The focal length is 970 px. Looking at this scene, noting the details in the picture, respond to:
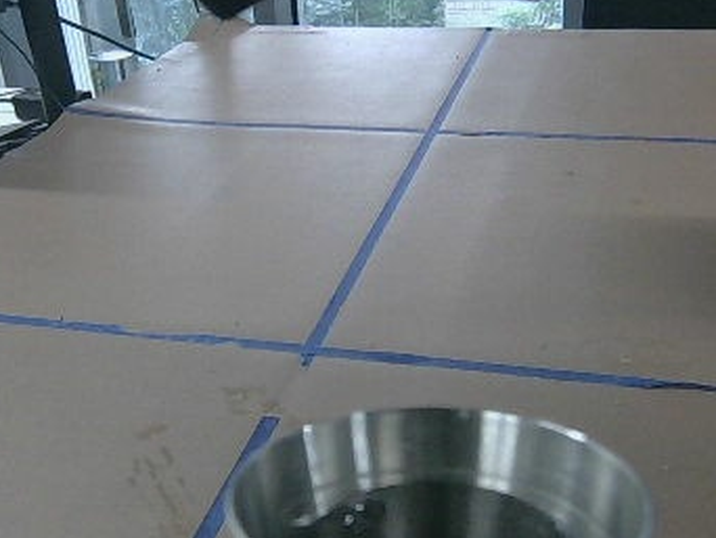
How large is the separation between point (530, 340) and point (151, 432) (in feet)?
0.775

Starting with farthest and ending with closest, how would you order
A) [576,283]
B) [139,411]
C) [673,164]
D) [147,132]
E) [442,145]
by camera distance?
[147,132], [442,145], [673,164], [576,283], [139,411]

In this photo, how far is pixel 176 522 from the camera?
18.65 inches

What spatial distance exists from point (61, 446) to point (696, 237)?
0.466 m

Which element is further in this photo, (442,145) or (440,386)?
(442,145)

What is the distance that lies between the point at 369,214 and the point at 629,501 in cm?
56.6

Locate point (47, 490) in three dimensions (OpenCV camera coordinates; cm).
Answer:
(-16.1, 11.5, 50.0)

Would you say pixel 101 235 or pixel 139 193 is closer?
pixel 101 235

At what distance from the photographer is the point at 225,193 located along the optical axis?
0.841m

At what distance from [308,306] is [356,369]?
0.288 feet

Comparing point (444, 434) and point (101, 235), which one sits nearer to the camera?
point (444, 434)

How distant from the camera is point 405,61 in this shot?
1.174m

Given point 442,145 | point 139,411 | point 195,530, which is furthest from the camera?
point 442,145

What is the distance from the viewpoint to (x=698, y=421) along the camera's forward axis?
523 mm

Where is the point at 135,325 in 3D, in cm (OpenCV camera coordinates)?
(-14.9, 3.8, 64.7)

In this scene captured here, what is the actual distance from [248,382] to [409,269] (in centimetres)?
17.0

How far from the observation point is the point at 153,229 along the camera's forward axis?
0.782 meters

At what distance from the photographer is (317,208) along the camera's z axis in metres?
0.803

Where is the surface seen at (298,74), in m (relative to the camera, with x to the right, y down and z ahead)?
(-0.070, -0.228, 1.144)

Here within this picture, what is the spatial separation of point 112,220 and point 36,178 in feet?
0.455

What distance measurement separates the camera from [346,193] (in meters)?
0.827

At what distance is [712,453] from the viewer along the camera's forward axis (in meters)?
0.499

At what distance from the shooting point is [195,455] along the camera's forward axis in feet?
1.706
